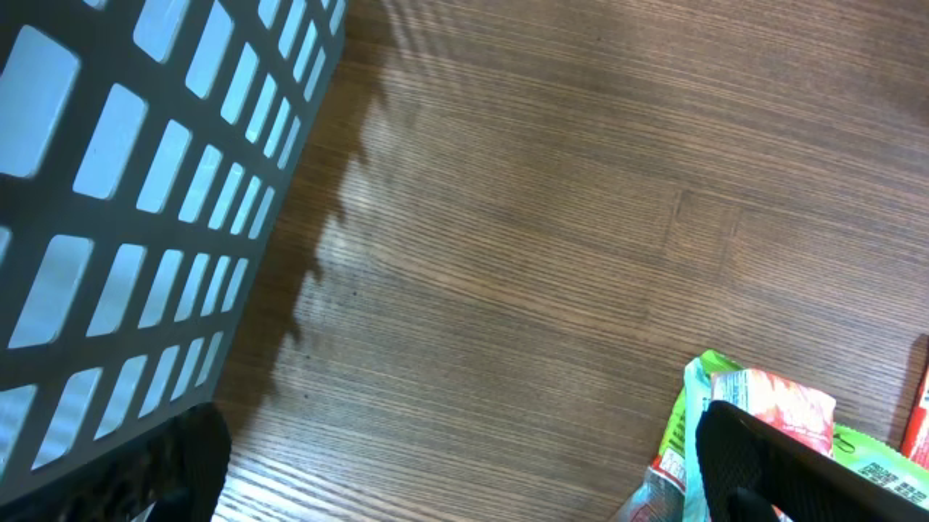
**To get my fingers lined up with the green packet at column 865, row 456, which way and how far do I move sideways?
A: right: 216 mm
B: left: 216 mm**
A: right: 216 mm

**Approach-axis distance from fingertips to the green packet at column 865, row 456, please.
A: 109 mm
B: 170 mm
C: 264 mm
D: 70 mm**
A: 109 mm

**In this wrist-cam shot, should you move up or down to point straight at the green packet at column 865, row 456?
A: down
B: up**
A: down

